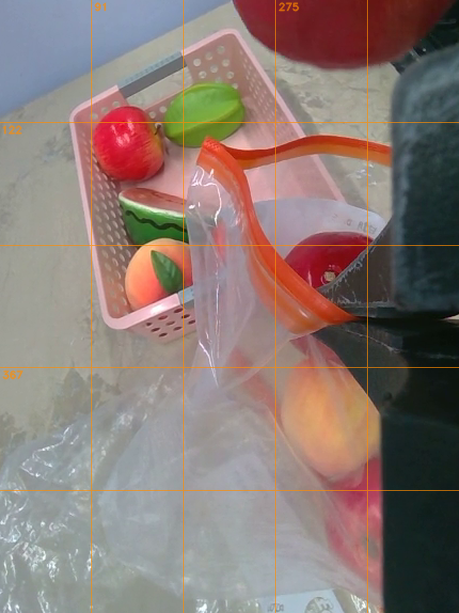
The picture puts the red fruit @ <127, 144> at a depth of 17.2 inches.
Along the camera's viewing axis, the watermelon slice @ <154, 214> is 15.2 inches out.
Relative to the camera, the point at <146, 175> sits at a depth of 18.7 inches.
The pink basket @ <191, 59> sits 17.6 inches from the camera.
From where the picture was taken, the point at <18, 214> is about 21.8 inches away.
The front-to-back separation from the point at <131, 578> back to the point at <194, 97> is 5.4 inches.
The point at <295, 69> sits 19.5 inches from the camera.
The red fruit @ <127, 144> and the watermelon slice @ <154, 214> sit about 4.2 inches from each other.
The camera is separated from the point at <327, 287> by 4.4 inches.
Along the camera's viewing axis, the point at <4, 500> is 12.3 inches out.
